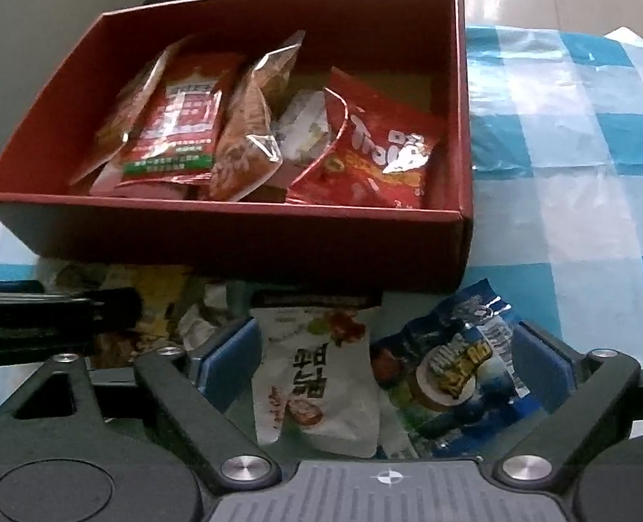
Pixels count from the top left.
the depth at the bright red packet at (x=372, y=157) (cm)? Around 24.4 cm.
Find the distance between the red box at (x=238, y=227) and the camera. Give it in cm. Roughly 20.2 cm from the viewpoint.
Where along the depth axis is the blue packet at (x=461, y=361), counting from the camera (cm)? Looks like 20.1 cm.
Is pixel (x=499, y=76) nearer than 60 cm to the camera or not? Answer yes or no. yes
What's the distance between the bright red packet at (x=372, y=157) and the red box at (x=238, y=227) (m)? roughly 0.085 m
